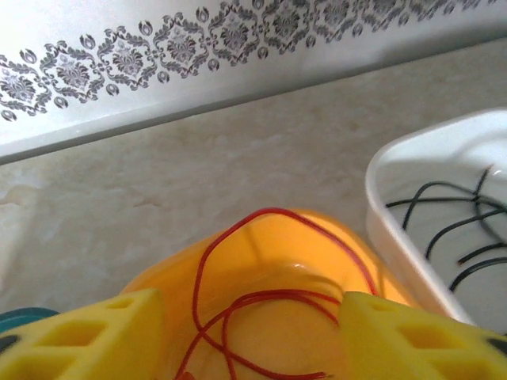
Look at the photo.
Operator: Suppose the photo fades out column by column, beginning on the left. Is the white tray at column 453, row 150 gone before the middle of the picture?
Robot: no
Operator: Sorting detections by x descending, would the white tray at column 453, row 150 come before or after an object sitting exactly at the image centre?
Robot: before
